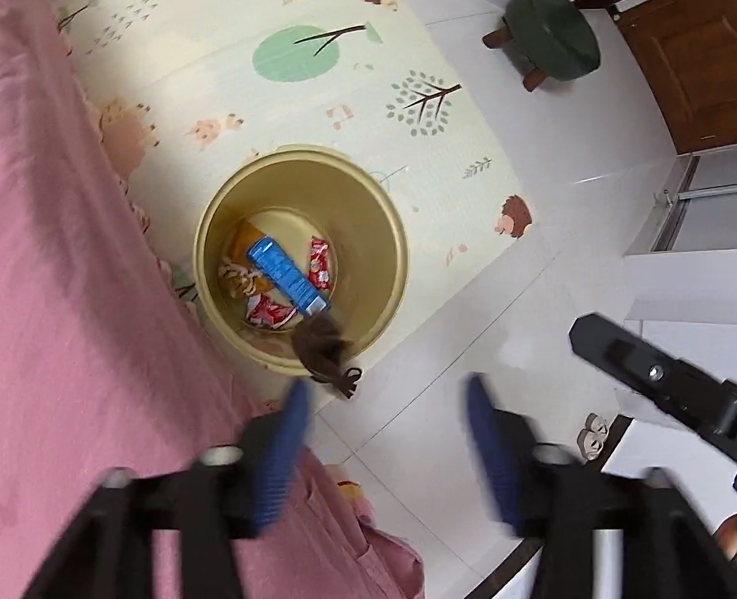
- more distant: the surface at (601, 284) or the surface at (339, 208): the surface at (601, 284)
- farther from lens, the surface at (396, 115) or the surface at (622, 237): the surface at (622, 237)
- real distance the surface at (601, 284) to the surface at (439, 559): 104.8 centimeters
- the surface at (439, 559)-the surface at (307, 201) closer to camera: the surface at (307, 201)
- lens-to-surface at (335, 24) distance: 72.4 centimeters
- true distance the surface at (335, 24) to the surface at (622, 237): 124.6 centimeters
